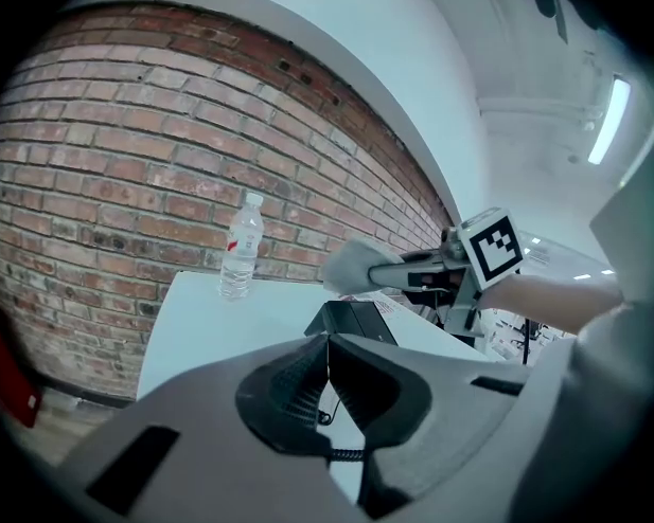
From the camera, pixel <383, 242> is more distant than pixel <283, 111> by 433 millimeters.
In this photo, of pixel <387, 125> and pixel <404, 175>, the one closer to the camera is pixel <387, 125>.
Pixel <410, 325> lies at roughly 498 millimeters from the camera.
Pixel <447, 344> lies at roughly 426 millimeters from the camera.
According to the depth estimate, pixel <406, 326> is 480 millimeters from the camera.
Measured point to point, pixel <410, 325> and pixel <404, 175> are 689 millimeters apart.
